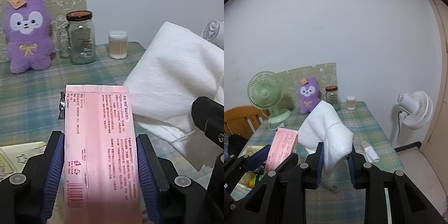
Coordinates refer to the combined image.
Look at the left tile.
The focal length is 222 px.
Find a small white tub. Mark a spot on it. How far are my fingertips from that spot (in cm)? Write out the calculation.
Where the fingertips would meet: at (97, 138), depth ≈ 13.1 cm
Small white tub: at (118, 44), depth ≈ 61.9 cm
Forward = object depth - fingertip depth = 61.9 - 13.1 = 48.8 cm
Right of the fingertips ≈ 5.8 cm
Down from the fingertips ≈ -13.6 cm
Total distance = √(forward² + right² + down²) = √(48.8² + 5.8² + (-13.6)²) = 51.0 cm
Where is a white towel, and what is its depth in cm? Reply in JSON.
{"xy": [189, 73], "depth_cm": 11.9}
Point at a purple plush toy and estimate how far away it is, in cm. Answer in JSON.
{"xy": [27, 33], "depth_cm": 55.9}
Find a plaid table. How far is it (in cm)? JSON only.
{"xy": [23, 95], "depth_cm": 50.0}
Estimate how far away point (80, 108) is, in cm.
12.3
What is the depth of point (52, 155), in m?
0.093
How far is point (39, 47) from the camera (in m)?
0.578
